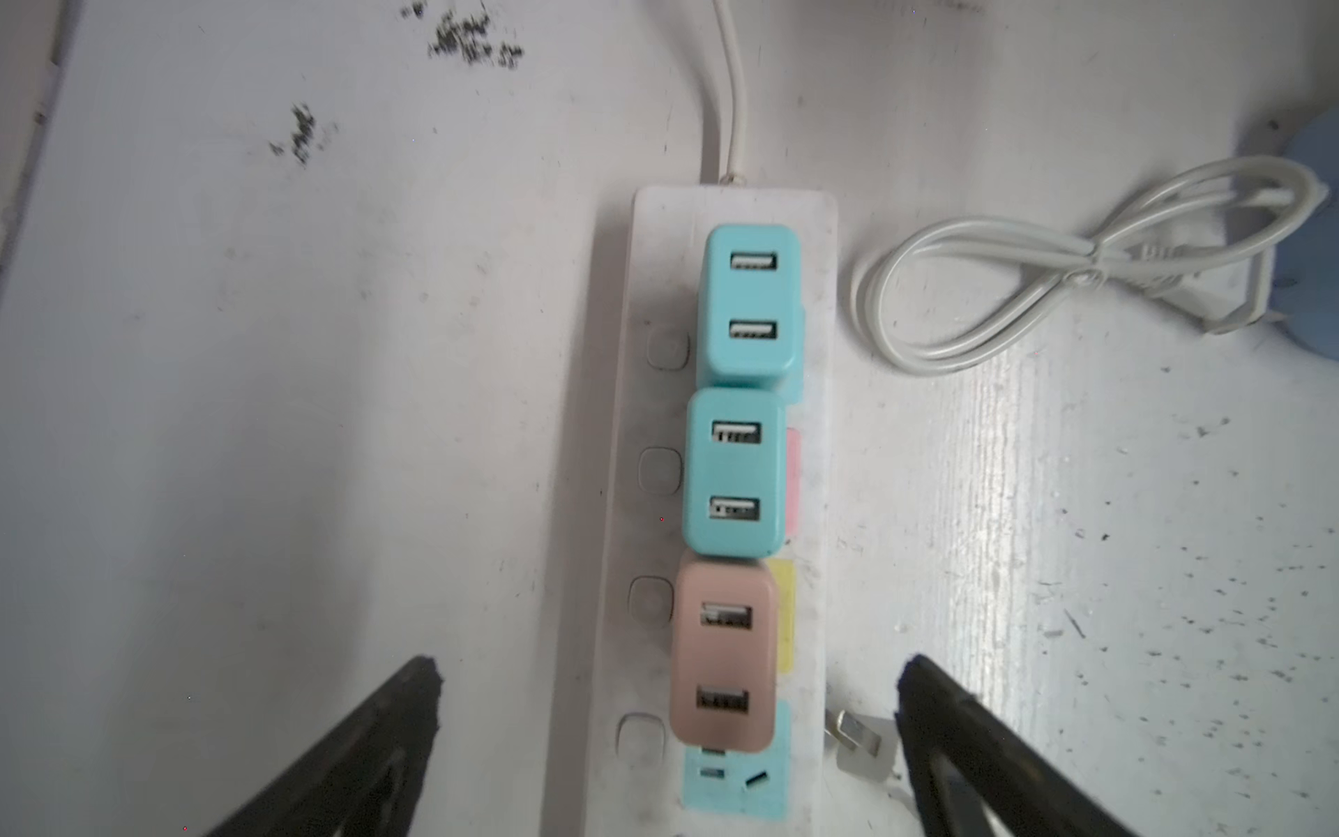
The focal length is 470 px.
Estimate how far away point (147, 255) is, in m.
0.23
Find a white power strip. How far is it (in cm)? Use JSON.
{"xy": [639, 800], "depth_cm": 15.4}
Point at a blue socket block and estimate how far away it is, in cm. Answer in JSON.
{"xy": [750, 312], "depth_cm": 12.6}
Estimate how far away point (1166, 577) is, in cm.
17.7
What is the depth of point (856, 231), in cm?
20.3
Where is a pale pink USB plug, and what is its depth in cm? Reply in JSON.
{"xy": [722, 660], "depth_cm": 11.6}
